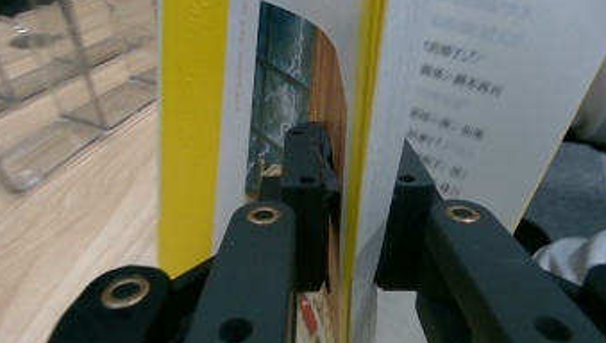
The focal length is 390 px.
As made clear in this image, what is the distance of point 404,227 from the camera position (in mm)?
83

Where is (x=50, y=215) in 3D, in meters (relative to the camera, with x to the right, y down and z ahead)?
(-0.159, 0.028, 0.248)

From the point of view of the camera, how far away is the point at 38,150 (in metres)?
0.294

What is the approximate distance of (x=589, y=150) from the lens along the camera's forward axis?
4.470 feet

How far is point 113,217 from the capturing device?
0.822 ft

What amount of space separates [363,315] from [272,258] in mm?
33

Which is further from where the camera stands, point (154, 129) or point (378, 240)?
point (154, 129)

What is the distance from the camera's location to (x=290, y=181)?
0.278ft

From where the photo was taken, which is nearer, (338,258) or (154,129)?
(338,258)

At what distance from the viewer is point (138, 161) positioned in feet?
0.962

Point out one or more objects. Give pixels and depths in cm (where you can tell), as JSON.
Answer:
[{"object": "book", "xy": [472, 86]}, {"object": "organizer", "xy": [34, 86], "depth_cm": 36.3}]

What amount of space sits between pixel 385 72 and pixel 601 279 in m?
0.049

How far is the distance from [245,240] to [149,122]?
294mm

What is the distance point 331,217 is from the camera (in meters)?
0.090

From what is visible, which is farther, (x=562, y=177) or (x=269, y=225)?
(x=562, y=177)

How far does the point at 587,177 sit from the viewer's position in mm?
1243

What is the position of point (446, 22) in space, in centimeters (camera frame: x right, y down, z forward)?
(5.4, -5.7, 14.4)

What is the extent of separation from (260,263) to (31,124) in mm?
337
